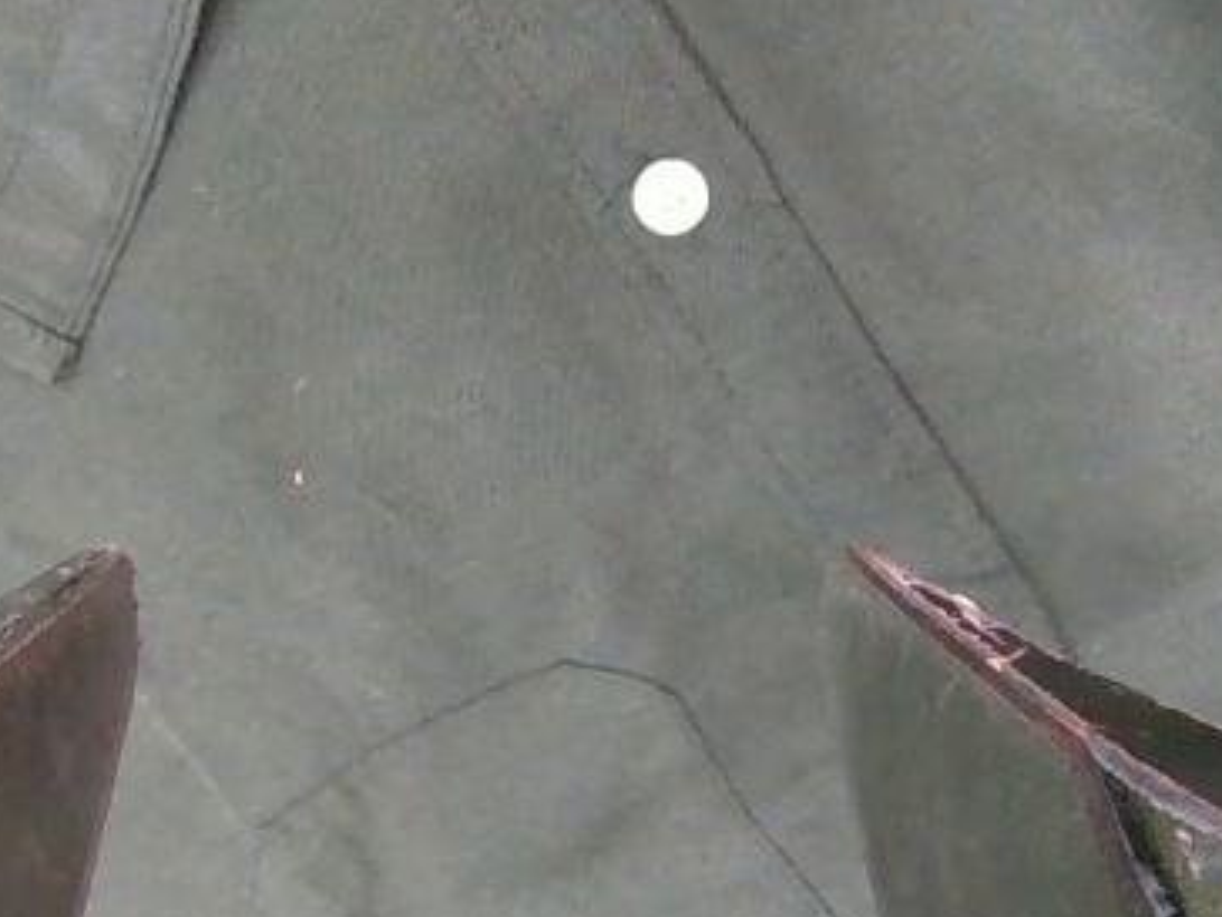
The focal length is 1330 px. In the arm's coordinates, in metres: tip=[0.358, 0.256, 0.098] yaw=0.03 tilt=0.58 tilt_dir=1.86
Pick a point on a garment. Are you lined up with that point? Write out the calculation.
Garment: at (105, 115)
Spot straight below the gripper: (559, 380)
Offset right in the picture ≈ -0.078 m
Offset up in the picture ≈ 0.043 m
Picture right, in the arm's axes = (cos(yaw), sin(yaw)) = (cos(0.03), sin(0.03)) = (1.000, 0.030)
Picture up, in the arm's axes = (-sin(yaw), cos(yaw)) = (-0.030, 1.000)
Move = offset right × picture right + offset up × picture up = -0.078 × (1.000, 0.030) + 0.043 × (-0.030, 1.000) = (-0.079, 0.041) m
New position = tip + move = (0.358, 0.256) + (-0.079, 0.041) = (0.279, 0.297) m
Length of the move = √((-0.079)² + 0.041²) = 0.089 m
Lined up (within 0.02 m)? 0.089 ≥ 0.02, so no
